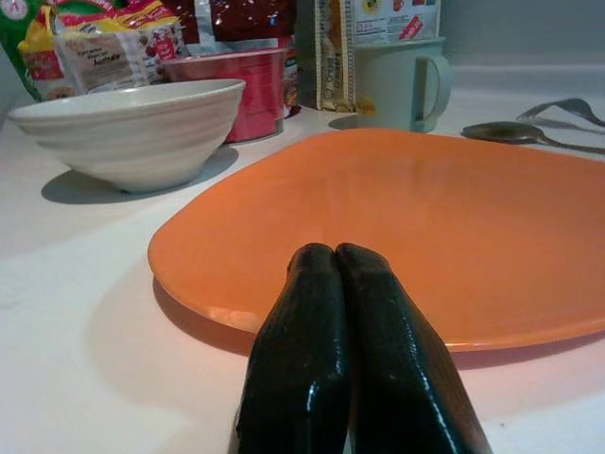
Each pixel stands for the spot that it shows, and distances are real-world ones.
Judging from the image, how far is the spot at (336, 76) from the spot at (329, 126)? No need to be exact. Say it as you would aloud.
nine centimetres
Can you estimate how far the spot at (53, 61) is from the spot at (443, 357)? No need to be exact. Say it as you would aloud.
forty-four centimetres
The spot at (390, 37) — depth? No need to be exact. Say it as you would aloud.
forty-seven centimetres
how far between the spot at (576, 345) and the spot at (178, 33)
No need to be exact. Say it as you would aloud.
forty-eight centimetres
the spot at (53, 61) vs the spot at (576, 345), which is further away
the spot at (53, 61)
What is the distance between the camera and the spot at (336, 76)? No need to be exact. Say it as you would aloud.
forty-nine centimetres
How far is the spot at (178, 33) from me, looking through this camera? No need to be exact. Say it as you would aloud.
forty-four centimetres
